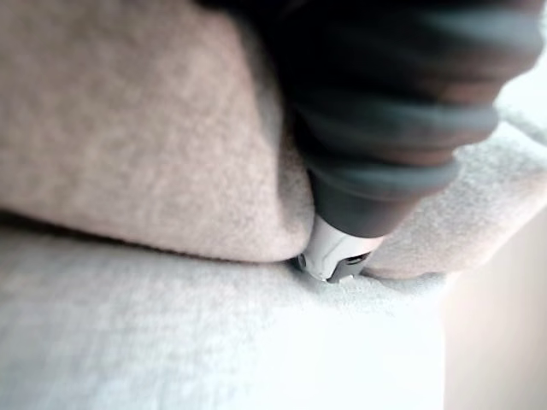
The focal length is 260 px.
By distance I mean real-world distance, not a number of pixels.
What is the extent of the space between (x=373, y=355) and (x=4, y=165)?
0.392 feet

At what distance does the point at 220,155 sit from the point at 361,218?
43mm

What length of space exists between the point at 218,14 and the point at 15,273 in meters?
0.073

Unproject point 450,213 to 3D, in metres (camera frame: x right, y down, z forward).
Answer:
(0.051, 0.001, 0.078)

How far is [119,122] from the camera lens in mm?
50

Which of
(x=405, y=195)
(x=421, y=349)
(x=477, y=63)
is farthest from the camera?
(x=421, y=349)

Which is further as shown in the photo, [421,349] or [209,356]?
[421,349]

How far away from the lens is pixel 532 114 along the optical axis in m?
0.073

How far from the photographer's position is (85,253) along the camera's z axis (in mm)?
70

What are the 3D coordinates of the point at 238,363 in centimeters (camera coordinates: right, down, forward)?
(-1.1, 4.2, 7.1)

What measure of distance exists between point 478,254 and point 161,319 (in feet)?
0.331

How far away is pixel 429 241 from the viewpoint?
8.0 cm

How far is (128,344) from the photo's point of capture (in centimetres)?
6.0

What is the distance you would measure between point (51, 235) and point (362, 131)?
0.278 feet

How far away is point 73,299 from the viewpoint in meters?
0.061

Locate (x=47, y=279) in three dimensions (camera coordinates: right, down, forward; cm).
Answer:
(-5.5, 1.6, 6.1)

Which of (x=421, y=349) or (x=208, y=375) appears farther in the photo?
(x=421, y=349)

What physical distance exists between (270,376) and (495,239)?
8.0cm

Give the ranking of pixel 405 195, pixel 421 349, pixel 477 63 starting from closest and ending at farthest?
pixel 477 63 < pixel 405 195 < pixel 421 349

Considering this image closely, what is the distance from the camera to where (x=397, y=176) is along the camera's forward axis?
67 millimetres

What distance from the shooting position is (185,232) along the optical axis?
0.242ft

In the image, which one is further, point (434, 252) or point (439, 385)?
point (439, 385)

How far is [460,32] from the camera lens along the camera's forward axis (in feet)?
0.159
